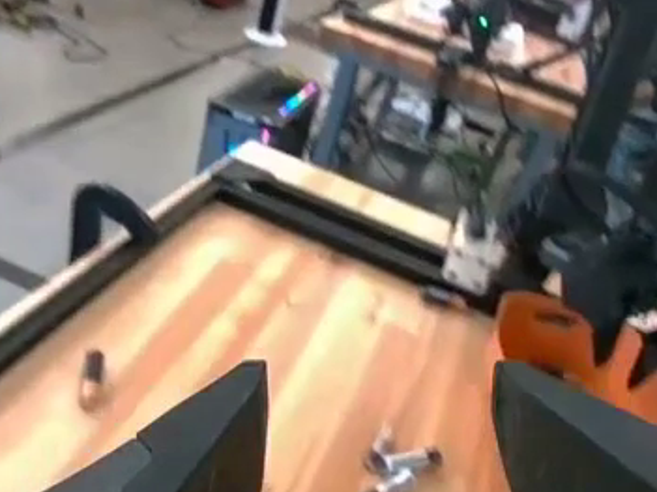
Q: What depth would a depth sensor at the camera report for pixel (564, 337)? Report lengths in inches.
A: 23.6
Q: What depth would a depth sensor at the camera report for pixel (163, 178)? Report lengths in inches.
A: 101.8
Q: What depth would a depth sensor at the camera report for pixel (455, 231)? Report lengths in inches.
A: 30.9
Q: What depth would a depth sensor at the camera report for pixel (642, 229)? Report lengths in inches.
A: 16.7
